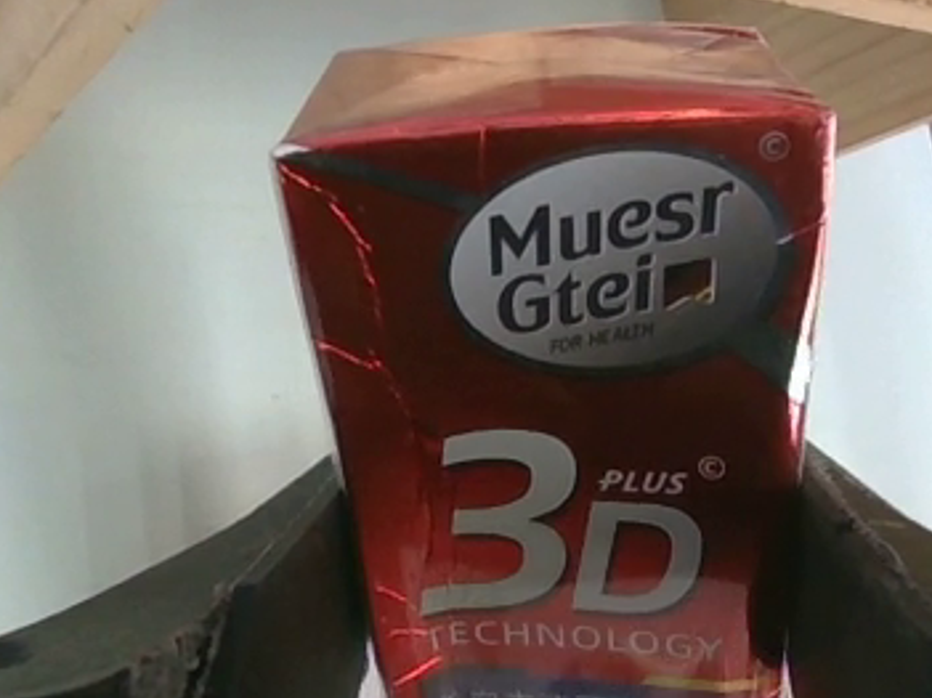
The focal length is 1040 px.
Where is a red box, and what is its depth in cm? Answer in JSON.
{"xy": [561, 229], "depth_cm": 10.3}
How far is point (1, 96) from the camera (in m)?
0.243
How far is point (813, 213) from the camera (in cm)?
10.2
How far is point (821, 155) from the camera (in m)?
0.099
